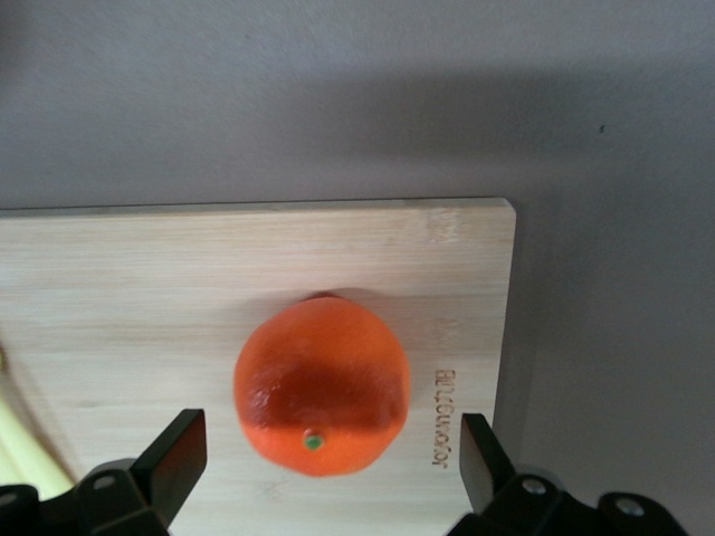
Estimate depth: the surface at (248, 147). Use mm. about 190 mm
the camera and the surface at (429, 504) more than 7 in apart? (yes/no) yes
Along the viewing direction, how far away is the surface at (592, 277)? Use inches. about 8.2 in
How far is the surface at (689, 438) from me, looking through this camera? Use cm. about 24.9 cm
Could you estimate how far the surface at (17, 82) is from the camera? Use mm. about 182 mm
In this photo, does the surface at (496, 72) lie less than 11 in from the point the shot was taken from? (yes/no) yes
